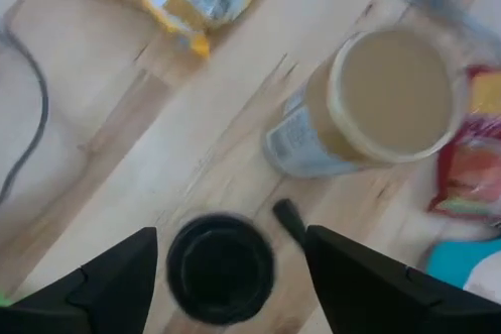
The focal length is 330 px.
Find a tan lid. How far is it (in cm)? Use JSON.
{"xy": [386, 96], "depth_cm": 13.2}
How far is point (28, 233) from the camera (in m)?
0.221
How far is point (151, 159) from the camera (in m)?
0.231
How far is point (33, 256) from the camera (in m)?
0.221
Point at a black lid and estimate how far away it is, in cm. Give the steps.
Pixel: (220, 267)
Edges: (220, 214), (220, 325)
Apparent size = 325 − 214 = 111 px
Physical size ≈ 4.4 cm
Distance from the camera = focal length × physical size ÷ apparent size = 330 × 4.4 ÷ 111 = 13.1 cm
